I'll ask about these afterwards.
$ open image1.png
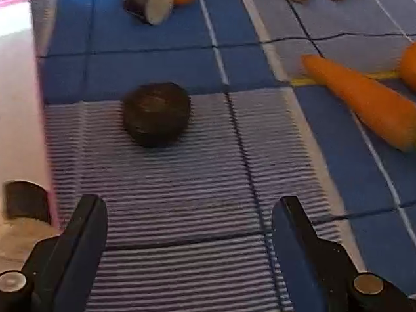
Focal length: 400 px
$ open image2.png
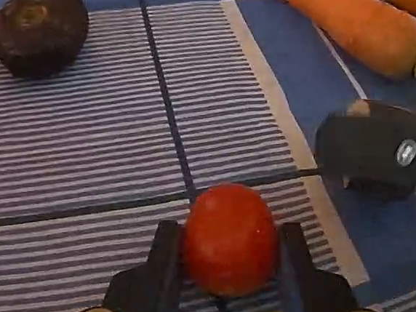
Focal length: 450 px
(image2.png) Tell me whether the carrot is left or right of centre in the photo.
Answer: Right
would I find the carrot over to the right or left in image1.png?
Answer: Right
